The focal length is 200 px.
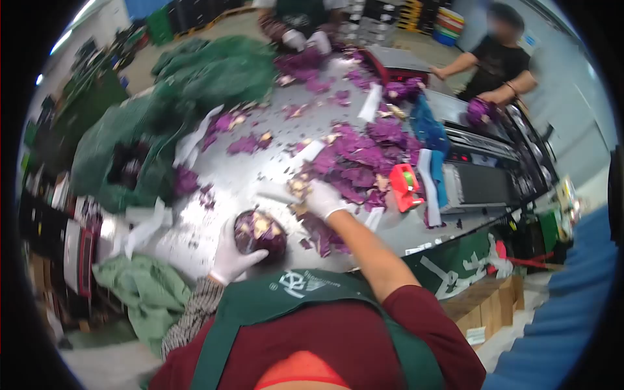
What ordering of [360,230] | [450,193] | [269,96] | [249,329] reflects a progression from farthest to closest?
1. [269,96]
2. [450,193]
3. [360,230]
4. [249,329]

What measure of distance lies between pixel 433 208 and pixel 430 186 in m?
0.071

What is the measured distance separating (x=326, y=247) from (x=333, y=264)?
0.163 ft

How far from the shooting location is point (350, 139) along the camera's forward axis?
652mm

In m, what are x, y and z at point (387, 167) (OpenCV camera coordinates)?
(0.215, -0.090, 0.596)

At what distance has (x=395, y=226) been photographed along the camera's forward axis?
1.849 ft

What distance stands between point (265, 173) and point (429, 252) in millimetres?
1373

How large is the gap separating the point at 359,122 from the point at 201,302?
719mm

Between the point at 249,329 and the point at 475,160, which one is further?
the point at 475,160

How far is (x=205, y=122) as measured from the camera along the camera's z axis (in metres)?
0.601

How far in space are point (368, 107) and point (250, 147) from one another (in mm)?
468

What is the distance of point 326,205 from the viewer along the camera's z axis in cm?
45.3

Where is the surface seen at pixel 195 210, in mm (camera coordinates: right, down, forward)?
(-376, 42, 523)

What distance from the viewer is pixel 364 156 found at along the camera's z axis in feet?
1.973

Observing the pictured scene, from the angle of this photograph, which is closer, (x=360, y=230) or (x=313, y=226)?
(x=360, y=230)

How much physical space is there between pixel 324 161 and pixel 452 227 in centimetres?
49.1

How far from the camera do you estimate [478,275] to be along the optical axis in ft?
4.290

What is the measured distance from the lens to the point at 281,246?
0.421 metres

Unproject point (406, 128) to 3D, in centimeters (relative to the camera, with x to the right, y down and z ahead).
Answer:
(34.1, -26.6, 69.6)

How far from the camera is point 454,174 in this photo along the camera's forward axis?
0.517 m

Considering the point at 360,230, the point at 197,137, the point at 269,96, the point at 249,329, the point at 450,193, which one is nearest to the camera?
the point at 249,329

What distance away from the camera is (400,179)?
1.780 ft
